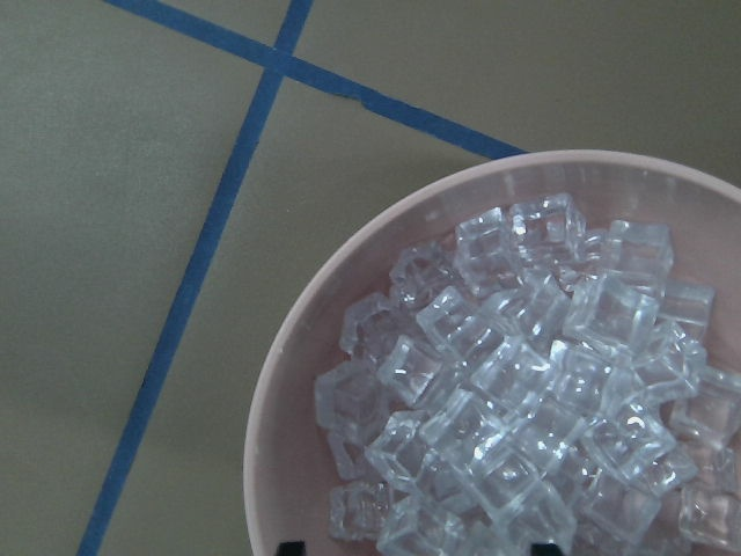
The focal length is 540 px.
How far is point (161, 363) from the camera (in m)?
0.266
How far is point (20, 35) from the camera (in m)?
0.263
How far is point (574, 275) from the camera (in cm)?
20.4
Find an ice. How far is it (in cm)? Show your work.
Location: (637, 249)
Opposite edges: (603, 244), (672, 265)
Size in the image = √((672 - 603)² + (265 - 244)²) = 72 px
Real size ≈ 2.6 cm
Distance from the camera = focal length × real size / size in the image = 540 × 2.6 / 72 = 19.5 cm
